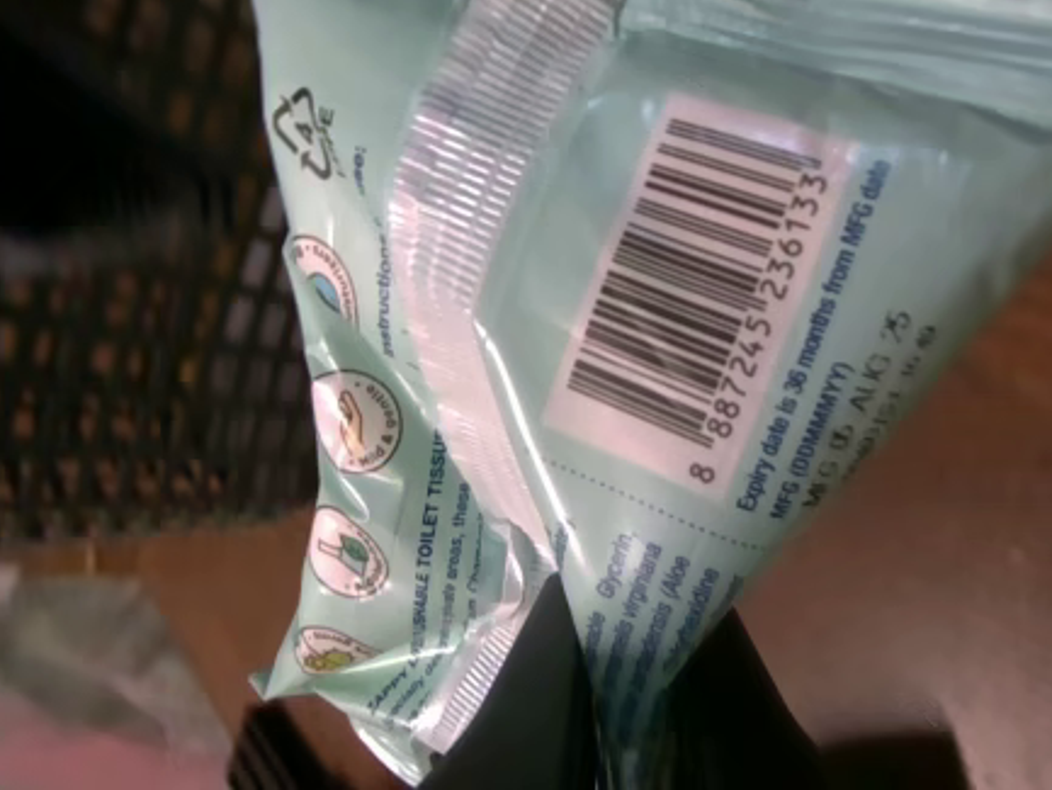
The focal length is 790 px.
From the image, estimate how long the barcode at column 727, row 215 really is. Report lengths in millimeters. I'd guess 30 millimeters.
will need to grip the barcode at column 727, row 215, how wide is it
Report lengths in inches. Approximately 0.6 inches.
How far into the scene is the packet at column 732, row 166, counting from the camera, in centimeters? About 6.1 centimeters.
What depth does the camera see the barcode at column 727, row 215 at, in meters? 0.061 meters from the camera.
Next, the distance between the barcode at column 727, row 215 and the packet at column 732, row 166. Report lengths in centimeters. Straight line: 0.4 centimeters.
